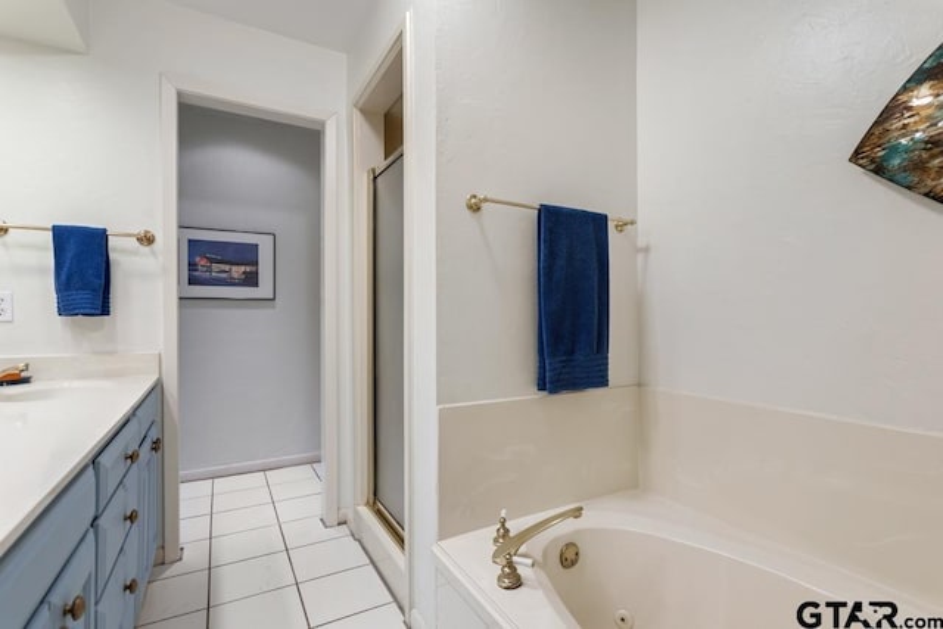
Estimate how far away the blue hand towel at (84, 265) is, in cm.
168.8
